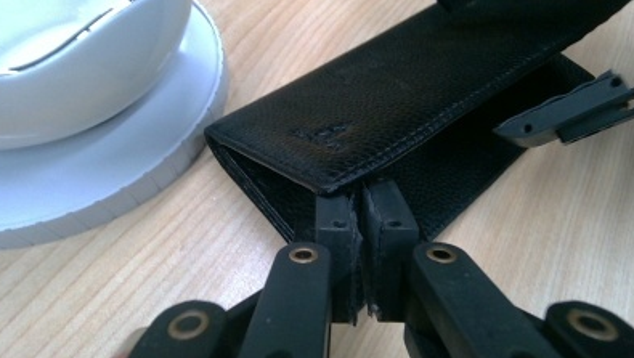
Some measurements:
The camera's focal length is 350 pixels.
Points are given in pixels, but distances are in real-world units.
pixel 238,267–pixel 24,7 distance:
161 mm
distance camera to pixel 121,53:
107 mm
lens-to-pixel 233,214 distance:
148 mm
pixel 150,207 distance to camera:
147 mm
pixel 615,284 → pixel 4,297 length:
239 mm
